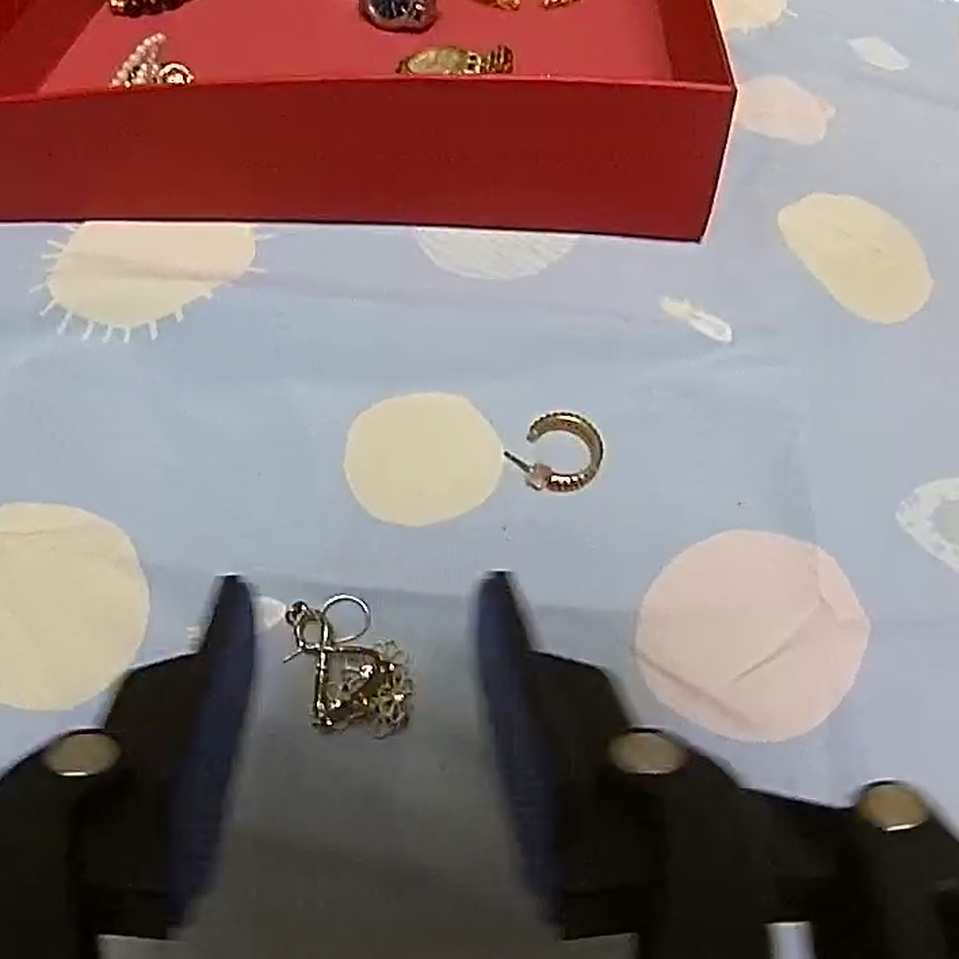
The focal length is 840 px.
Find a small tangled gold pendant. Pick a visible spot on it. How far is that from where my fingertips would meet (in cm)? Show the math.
Where the fingertips would meet: pixel (369, 607), depth ~ 12.9 cm
Small tangled gold pendant: pixel (354, 671), depth ~ 15.4 cm
Ahead = object depth - fingertip depth = 15.4 - 12.9 = 2.5 cm
Right of the fingertips ~ -0.3 cm
Down from the fingertips ~ 2.0 cm
Straight-line distance = sqrt(ahead**2 + right**2 + down**2) = sqrt(2.5**2 + (-0.3)**2 + 2.0**2) = 3.2 cm
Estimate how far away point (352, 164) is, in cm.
20.7
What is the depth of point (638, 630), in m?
0.151
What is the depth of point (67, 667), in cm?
16.1
